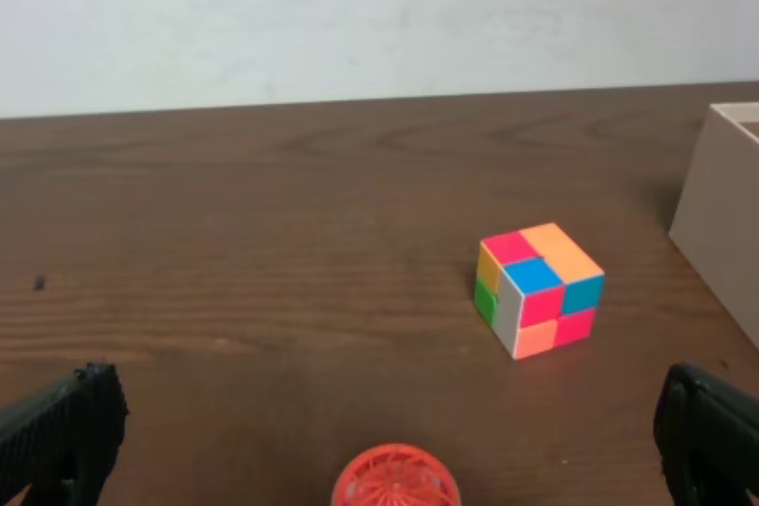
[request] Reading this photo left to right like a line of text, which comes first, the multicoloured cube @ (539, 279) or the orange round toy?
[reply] The orange round toy
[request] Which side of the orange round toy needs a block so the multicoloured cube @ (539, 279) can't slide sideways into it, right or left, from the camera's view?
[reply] Right
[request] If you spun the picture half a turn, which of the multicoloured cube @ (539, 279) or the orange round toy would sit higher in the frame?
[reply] The orange round toy
